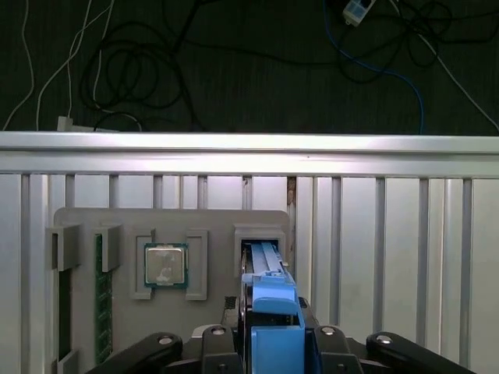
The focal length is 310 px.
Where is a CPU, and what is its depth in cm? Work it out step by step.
Location: (165, 265)
Edge pixels: (143, 265), (187, 265)
Size in the image = 187 - 143 = 44 px
True size ≈ 3.7 cm
Depth = focal length · true size / size in the image = 310 · 3.7 / 44 = 26.1 cm
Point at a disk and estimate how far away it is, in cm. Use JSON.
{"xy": [265, 260], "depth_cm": 18.4}
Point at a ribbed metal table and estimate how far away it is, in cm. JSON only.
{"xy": [391, 249], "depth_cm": 27.9}
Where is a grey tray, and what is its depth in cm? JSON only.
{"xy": [211, 225], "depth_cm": 26.8}
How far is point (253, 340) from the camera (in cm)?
11.4
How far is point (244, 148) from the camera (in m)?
0.276
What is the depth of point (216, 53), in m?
1.098
